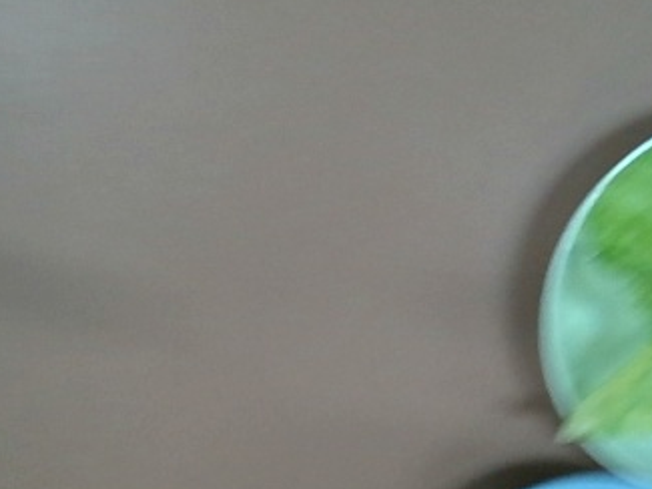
**Looking at this photo, what's the depth of the spot at column 229, row 353? Report lengths in cm. Roughly is fine.**
41

**How far off is the spot at column 91, row 433 from whoever took this picture? Report lengths in cm. Roughly is fine.**
41

**Give me the direct distance from the spot at column 390, row 145 to the spot at column 229, row 353. Report lengths in cm. Roughly is fine.**
14

**From where this photo was taken, how far away is the spot at column 448, row 487? Report lengths in cm. Roughly is fine.**
42

**distance from camera to the spot at column 516, row 217? Report lengths in cm. Roughly is fine.**
40

**From the camera, how far is the spot at column 558, row 265? Report lengths in cm. Roughly is fine.**
38

